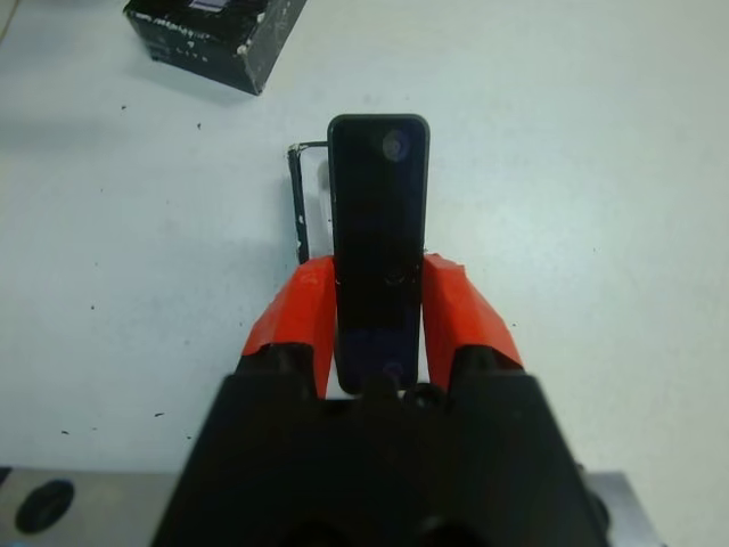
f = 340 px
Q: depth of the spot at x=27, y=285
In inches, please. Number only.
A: 5.4
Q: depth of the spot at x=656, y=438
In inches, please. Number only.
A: 6.0
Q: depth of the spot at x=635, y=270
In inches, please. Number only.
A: 6.5
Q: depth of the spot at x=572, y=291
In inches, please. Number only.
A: 6.3
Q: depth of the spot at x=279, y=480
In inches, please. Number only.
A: 1.8
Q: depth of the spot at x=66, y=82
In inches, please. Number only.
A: 6.0
